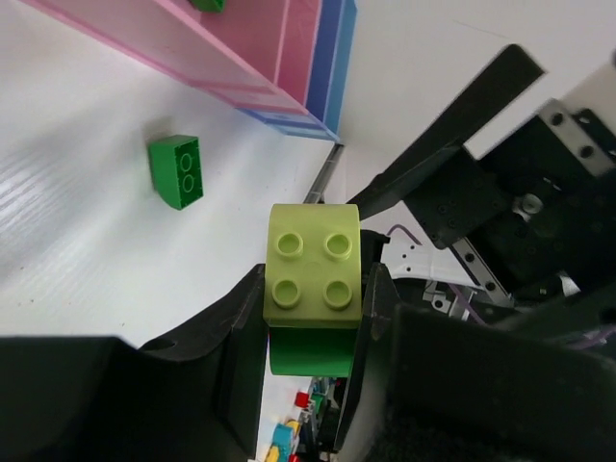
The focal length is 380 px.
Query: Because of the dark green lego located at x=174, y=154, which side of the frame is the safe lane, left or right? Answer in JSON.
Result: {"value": "right"}
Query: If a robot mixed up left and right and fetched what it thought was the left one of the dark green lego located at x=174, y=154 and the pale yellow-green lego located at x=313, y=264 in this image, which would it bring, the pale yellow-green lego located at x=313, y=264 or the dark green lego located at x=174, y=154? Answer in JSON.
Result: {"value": "the pale yellow-green lego"}
